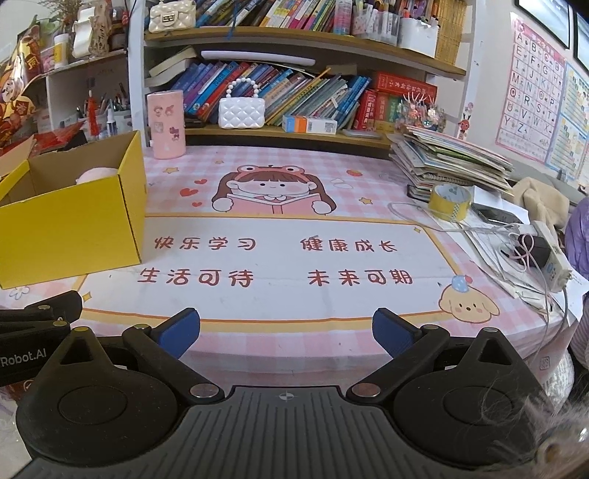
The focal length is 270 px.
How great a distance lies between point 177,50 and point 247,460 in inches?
35.16

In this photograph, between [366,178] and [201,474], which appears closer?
[201,474]

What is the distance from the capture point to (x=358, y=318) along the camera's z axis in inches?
10.69

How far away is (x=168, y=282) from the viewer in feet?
0.949

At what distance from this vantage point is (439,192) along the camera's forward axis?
0.482 metres

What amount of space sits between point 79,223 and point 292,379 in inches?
10.64

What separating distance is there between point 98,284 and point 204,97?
0.627 metres

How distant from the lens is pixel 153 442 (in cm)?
3.7

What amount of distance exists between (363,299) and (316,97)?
632 millimetres

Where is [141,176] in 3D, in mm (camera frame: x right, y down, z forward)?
(-230, -110, 390)

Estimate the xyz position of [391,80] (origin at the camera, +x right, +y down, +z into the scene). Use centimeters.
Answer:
(32.6, -49.8, 68.2)

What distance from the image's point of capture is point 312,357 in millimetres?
232

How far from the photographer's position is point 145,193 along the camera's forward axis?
43.3 cm

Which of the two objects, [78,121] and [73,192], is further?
[78,121]

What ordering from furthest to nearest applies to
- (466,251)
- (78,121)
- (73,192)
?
(78,121), (466,251), (73,192)

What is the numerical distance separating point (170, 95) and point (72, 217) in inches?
16.41

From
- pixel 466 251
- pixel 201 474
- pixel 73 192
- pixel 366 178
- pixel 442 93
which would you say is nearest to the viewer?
pixel 201 474

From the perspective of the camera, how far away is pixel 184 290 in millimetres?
281

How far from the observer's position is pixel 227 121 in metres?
0.670

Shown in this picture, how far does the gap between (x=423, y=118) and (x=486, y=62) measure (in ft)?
2.023

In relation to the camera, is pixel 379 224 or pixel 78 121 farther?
pixel 78 121

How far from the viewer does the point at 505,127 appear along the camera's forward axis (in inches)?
35.05

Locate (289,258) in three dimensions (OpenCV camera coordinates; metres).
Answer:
(0.007, 0.017, 0.340)
